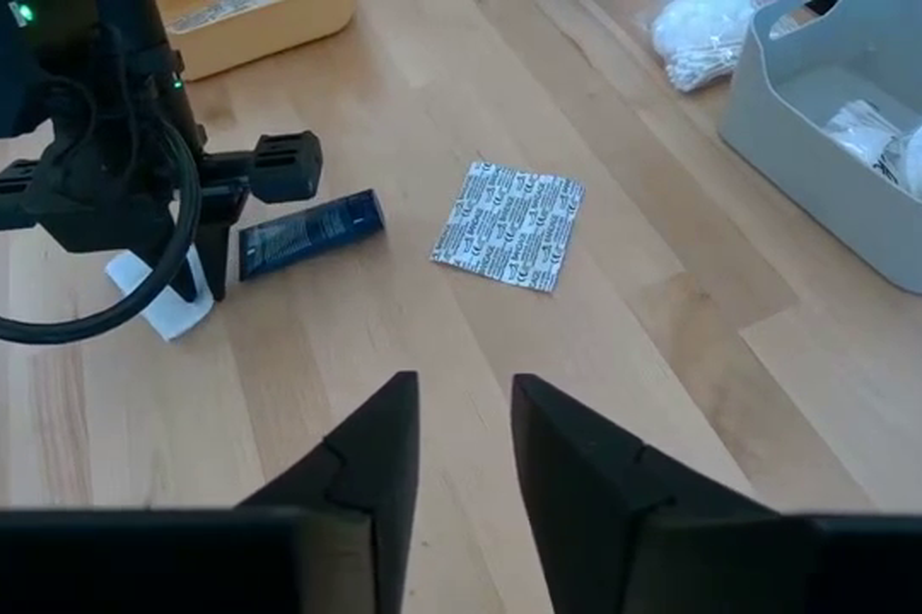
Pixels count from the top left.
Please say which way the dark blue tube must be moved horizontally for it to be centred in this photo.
right
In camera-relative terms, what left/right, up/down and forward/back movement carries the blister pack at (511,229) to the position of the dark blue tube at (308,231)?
left by 135 millimetres; down by 2 millimetres; back by 6 millimetres
